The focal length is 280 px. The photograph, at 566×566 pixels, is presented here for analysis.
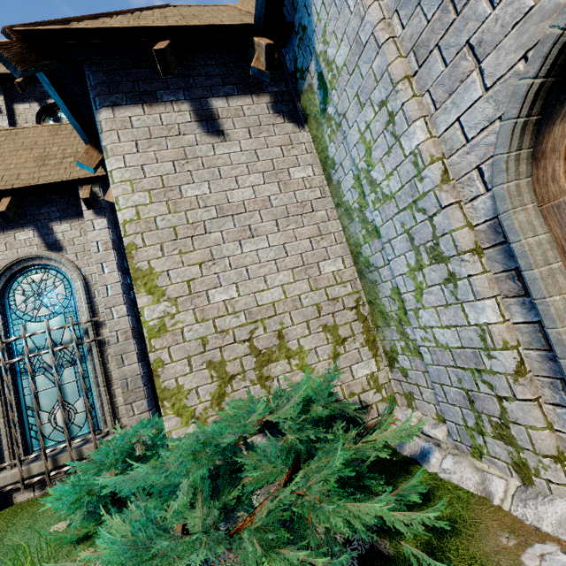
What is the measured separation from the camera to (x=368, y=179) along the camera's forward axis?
9.89 feet

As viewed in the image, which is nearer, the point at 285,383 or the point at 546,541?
the point at 546,541

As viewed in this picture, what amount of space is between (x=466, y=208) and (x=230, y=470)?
297cm

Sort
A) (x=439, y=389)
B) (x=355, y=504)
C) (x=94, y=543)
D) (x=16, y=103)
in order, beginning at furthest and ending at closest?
1. (x=16, y=103)
2. (x=94, y=543)
3. (x=439, y=389)
4. (x=355, y=504)

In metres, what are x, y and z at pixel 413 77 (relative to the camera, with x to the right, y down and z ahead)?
(1.06, -1.67, 2.30)

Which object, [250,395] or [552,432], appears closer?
[552,432]

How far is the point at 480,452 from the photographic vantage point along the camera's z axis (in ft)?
8.12

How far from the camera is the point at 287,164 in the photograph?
4316mm

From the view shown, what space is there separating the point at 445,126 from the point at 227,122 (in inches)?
125

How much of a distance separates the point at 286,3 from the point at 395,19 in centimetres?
277

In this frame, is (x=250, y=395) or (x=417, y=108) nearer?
(x=417, y=108)

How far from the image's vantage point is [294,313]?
3.89 metres

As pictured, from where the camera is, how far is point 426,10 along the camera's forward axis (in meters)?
2.05

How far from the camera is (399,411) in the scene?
3.81m

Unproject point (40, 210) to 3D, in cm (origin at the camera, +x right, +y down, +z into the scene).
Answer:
(-537, -162, 627)

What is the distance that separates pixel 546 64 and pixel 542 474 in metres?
2.56

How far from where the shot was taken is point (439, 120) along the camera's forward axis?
2174mm

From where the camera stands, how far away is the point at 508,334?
6.59 ft

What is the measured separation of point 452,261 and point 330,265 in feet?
6.54

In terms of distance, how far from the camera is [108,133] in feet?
12.6

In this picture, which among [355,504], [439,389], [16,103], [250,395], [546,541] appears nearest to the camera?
[355,504]

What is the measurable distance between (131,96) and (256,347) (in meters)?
3.94

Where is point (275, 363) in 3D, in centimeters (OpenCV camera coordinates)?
(-10, 105, 372)
